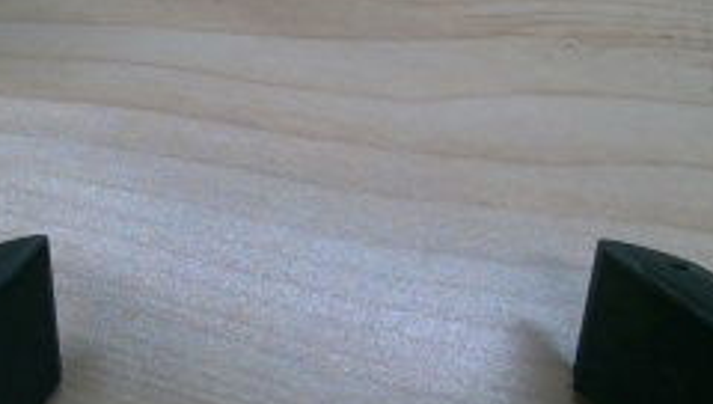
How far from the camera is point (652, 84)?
11.0 centimetres

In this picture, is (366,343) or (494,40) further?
(494,40)

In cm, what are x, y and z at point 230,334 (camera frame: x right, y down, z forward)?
(-1.6, 1.7, 8.2)

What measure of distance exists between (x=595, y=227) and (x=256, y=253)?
4.7 centimetres

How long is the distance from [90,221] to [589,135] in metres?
0.076

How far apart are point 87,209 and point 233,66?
0.111ft

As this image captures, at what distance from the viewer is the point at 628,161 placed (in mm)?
102

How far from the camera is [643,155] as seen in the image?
0.103 m

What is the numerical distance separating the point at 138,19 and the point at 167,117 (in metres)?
0.023

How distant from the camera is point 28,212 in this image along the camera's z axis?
8.8cm

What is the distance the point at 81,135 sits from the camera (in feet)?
0.314

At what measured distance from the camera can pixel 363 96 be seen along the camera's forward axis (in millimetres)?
105

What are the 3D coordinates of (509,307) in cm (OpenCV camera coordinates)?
(2.0, 1.4, 8.8)

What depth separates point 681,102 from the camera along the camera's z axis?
4.29 inches

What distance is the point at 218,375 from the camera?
0.259 feet

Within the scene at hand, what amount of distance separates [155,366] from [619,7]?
97 millimetres

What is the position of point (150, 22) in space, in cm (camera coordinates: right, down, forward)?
(-3.6, -3.1, 11.0)

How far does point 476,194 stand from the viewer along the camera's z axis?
0.097 metres

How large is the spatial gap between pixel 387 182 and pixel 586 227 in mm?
28

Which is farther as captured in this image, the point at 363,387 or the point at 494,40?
the point at 494,40
